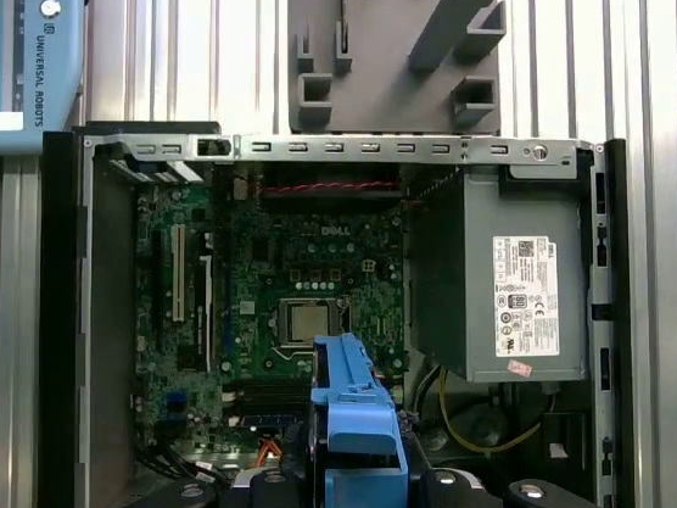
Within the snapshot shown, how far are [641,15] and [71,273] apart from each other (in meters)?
0.580

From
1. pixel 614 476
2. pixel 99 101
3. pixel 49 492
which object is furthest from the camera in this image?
pixel 99 101

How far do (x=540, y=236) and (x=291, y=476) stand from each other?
0.257m

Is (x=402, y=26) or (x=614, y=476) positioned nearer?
(x=614, y=476)

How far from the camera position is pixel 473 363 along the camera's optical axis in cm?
31.1

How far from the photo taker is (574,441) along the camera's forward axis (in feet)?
1.035

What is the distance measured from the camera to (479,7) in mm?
352

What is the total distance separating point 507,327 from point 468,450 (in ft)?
0.618

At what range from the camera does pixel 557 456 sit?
0.316 meters

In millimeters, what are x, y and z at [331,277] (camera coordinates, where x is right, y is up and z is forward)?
(-6, -21, 438)

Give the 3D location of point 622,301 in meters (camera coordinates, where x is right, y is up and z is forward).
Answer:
(0.179, -0.030, 0.308)

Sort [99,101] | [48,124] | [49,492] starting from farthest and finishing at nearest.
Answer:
[99,101], [48,124], [49,492]

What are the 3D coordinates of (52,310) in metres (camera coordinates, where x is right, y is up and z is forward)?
(-0.166, -0.033, 0.273)

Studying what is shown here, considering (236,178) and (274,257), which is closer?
(236,178)

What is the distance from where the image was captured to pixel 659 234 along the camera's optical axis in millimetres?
494

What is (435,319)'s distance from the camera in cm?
38.2

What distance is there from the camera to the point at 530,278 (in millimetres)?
316

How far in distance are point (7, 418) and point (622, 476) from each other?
500 mm

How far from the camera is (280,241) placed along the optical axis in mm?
443

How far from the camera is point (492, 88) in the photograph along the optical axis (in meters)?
0.438

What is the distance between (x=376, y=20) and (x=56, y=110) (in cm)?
30.4

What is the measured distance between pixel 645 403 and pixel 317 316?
0.342 meters

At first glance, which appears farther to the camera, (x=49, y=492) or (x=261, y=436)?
(x=261, y=436)
